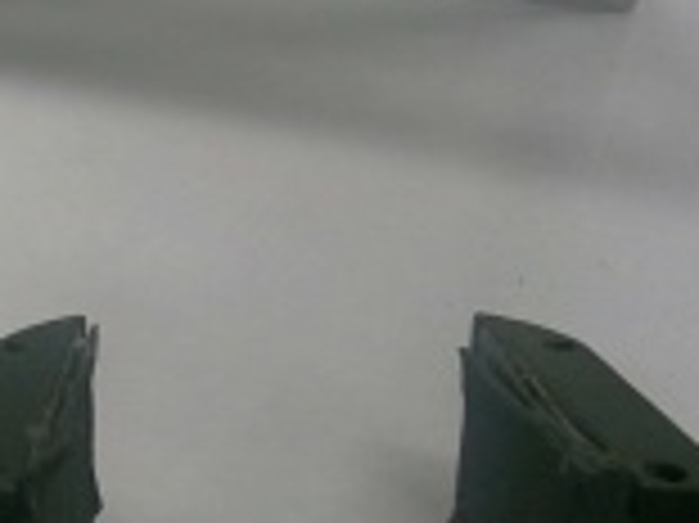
<question>Does the spot at pixel (155, 516) fall at a range of less than 20cm from the camera? (Y/N)</question>
<answer>Y</answer>
<question>Given 30cm, is the spot at pixel (254, 340) nearer the camera than that? (Y/N)</question>
<answer>Y</answer>
<question>Work out whether the spot at pixel (105, 286) or the spot at pixel (421, 493) is the more distant one.</question>
<answer>Measured from the camera, the farther of the spot at pixel (105, 286) and the spot at pixel (421, 493) is the spot at pixel (105, 286).</answer>
<question>How far away from the viewer does the spot at pixel (574, 399) sit in cm? Round it.</question>
<answer>The spot at pixel (574, 399) is at a depth of 8cm.</answer>
<question>For this image, determine the depth of the spot at pixel (110, 344). (Unit: cm) Round it.</question>
<answer>As far as I can tell, the spot at pixel (110, 344) is 14cm from the camera.</answer>
